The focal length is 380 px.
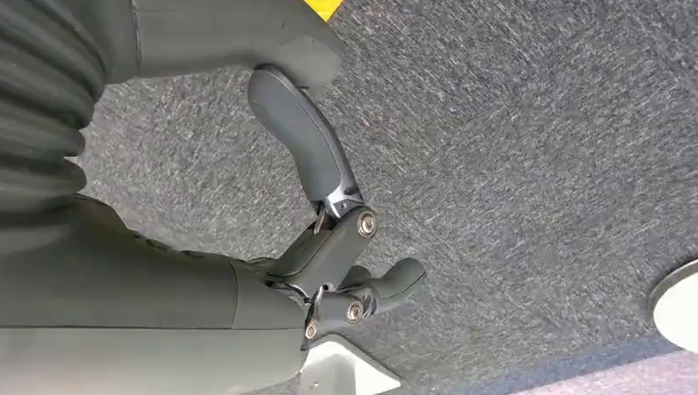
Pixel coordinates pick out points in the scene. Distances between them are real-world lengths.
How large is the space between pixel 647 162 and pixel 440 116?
0.359 meters

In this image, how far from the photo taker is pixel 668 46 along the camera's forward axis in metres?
0.530

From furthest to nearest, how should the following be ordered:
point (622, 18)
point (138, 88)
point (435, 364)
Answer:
point (435, 364)
point (138, 88)
point (622, 18)

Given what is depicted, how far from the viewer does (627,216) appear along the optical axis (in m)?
0.702

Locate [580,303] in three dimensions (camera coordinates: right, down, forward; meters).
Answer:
(0.535, 0.244, 0.858)

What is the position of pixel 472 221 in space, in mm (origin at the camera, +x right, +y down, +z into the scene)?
(255, 51, 776)

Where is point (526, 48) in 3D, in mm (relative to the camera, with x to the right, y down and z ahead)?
(268, -225, 566)

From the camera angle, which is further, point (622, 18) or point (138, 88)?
point (138, 88)

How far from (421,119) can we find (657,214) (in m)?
0.478

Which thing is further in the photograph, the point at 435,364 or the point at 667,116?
the point at 435,364

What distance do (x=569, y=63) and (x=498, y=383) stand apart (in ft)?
3.084

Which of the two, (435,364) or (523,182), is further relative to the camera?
(435,364)

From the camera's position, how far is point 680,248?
0.724 meters

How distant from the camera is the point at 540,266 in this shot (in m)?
0.813

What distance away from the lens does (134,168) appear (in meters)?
0.890

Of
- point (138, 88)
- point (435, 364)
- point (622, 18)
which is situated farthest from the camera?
point (435, 364)

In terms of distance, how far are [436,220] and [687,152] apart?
43.3 cm

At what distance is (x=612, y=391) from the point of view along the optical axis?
3.387 ft

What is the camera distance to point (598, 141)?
24.77 inches

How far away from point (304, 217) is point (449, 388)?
75.6cm

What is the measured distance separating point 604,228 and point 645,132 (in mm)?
207

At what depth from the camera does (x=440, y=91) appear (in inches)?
24.88

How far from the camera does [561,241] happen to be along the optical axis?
2.505 ft
